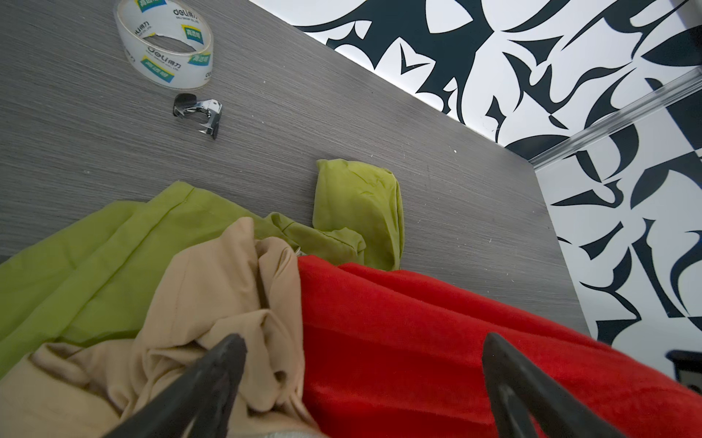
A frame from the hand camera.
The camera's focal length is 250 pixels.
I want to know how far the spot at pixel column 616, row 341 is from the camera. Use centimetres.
Roughly 61.2 cm.
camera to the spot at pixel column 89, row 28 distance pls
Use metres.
Roughly 0.279 m.
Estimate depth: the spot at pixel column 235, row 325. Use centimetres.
Roughly 15.9 cm.
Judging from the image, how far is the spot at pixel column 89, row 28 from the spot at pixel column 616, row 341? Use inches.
Roughly 44.3 in.
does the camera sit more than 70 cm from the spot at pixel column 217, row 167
Nope.
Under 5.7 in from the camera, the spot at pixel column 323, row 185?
Nope.
